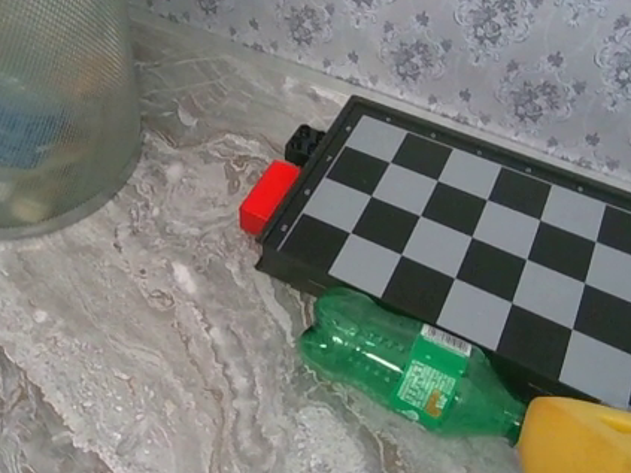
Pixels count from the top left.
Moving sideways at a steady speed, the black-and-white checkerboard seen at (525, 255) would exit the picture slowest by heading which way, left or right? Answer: left
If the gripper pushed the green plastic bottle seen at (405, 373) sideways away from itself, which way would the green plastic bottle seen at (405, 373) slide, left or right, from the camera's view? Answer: right
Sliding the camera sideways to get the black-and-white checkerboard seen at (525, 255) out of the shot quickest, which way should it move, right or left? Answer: left
